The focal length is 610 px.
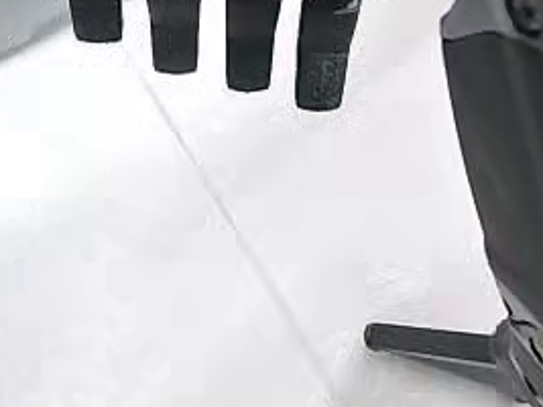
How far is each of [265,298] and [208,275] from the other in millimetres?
76

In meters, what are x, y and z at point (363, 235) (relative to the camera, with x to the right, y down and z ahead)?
(0.109, 0.035, 0.777)

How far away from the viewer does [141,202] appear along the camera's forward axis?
0.602 metres

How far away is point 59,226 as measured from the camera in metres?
0.554

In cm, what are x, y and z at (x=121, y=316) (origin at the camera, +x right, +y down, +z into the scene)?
(-14.6, 10.7, 59.6)

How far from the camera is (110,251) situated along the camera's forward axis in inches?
23.12

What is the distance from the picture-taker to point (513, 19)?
66 millimetres

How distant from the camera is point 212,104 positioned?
0.642 m

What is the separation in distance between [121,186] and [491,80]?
1.780ft

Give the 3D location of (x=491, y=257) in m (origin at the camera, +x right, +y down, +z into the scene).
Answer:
(0.032, 0.007, 0.097)

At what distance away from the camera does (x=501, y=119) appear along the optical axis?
7.5cm

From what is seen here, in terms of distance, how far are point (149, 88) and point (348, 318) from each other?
0.362 m

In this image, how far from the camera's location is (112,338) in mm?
592

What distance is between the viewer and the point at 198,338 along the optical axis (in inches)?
25.46

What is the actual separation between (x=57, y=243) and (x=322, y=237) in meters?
0.315

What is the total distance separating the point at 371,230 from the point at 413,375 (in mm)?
182

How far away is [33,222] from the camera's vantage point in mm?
539
